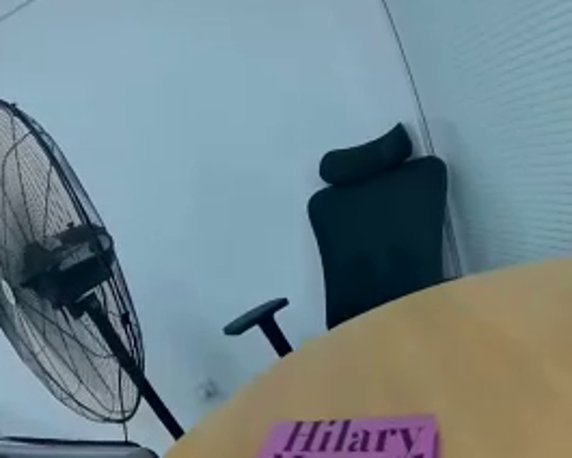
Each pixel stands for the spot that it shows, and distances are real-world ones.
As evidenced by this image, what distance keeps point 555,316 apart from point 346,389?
271 millimetres

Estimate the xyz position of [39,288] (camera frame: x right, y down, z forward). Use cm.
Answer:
(-53.7, 10.0, 63.7)

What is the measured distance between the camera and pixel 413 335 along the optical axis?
1.285 feet

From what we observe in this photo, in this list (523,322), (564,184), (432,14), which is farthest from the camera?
(432,14)

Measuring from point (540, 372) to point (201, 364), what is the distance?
1.223 meters

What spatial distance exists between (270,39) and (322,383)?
117.8 centimetres

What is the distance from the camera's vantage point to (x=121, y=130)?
1148 mm

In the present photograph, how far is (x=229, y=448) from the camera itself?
31.4 cm

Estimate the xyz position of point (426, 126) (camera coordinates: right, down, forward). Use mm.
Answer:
(434, -344, 1001)

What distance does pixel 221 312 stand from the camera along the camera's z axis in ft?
4.020

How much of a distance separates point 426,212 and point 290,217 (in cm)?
49.4

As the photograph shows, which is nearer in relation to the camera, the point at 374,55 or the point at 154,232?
the point at 374,55

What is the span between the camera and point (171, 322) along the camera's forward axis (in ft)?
3.952

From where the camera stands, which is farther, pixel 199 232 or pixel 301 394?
pixel 199 232

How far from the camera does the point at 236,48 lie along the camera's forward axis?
1.159m

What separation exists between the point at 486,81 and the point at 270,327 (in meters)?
0.872

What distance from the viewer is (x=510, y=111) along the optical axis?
653mm

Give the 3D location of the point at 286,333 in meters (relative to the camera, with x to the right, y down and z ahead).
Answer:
(-0.006, 0.413, 1.256)

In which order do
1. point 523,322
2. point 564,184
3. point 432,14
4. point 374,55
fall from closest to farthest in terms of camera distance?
point 523,322 < point 564,184 < point 432,14 < point 374,55

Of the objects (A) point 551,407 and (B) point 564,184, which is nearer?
(A) point 551,407

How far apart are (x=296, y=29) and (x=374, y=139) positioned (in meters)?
0.488

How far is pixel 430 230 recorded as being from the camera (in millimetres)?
920

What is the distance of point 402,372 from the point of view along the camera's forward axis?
326 millimetres
